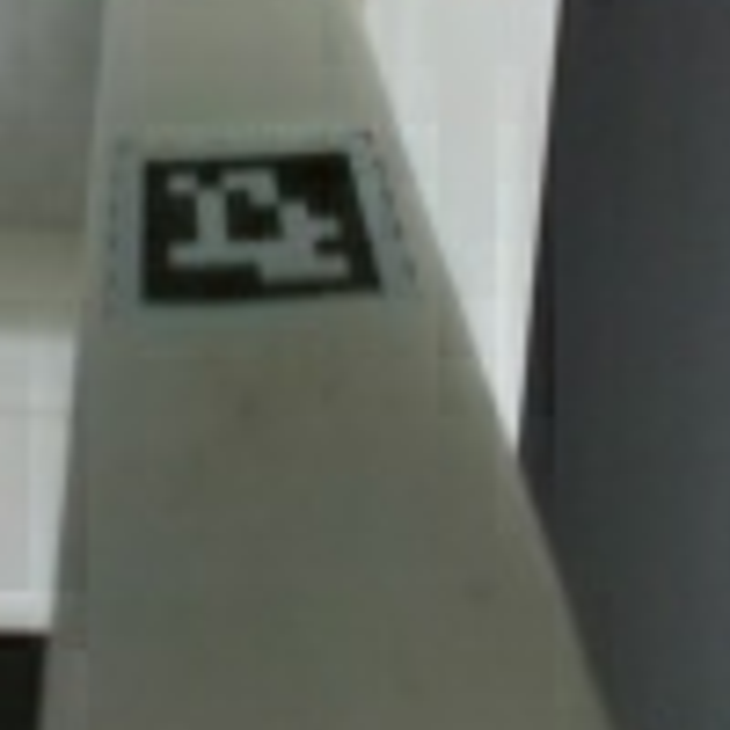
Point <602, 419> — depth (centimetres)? Close to 21.4 centimetres.
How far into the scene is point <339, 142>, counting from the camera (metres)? I'd say 0.117 metres.
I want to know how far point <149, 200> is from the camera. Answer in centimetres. Roughly 10.8 centimetres.
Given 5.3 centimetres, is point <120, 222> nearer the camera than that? No.
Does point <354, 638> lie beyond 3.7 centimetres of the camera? Yes.
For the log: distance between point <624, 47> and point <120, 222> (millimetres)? Somewhere around 116 millimetres.
